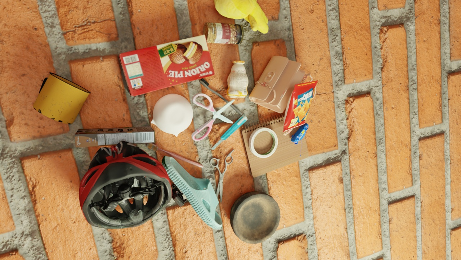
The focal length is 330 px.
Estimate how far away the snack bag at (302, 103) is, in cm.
97.6
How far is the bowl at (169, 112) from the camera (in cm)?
92.6
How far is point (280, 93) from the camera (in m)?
0.972
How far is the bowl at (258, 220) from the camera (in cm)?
104.1
